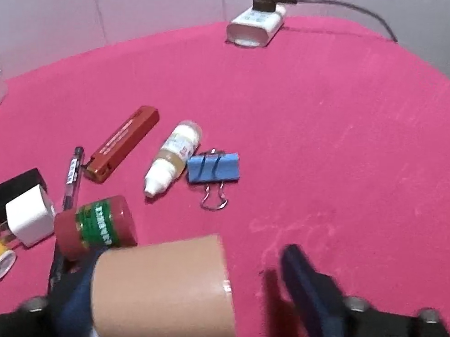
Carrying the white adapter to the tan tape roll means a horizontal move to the left in the frame.
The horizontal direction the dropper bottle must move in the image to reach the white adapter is right.
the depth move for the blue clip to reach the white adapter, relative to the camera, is farther
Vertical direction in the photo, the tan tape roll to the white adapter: up.
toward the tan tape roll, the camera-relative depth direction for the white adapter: closer
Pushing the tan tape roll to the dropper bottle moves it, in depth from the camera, farther
